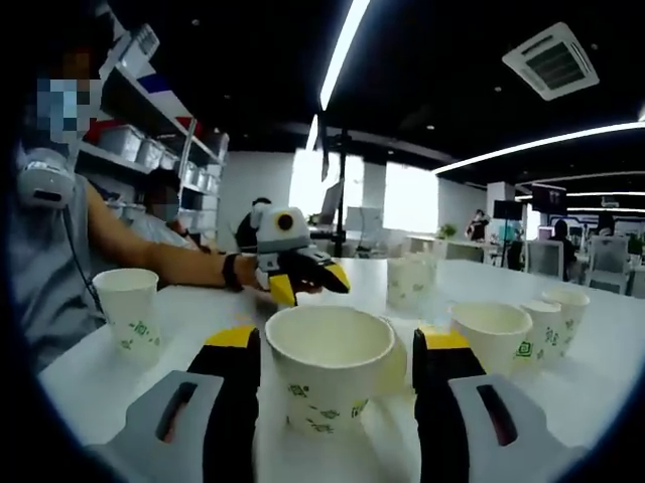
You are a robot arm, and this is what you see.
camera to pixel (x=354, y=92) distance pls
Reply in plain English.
Depth: 2.63 m.
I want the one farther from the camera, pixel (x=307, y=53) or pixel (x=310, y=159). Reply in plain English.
Pixel (x=310, y=159).
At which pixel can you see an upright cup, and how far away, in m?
(x=329, y=377), 0.08 m
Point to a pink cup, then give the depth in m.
No pink cup in view, so I can't say.
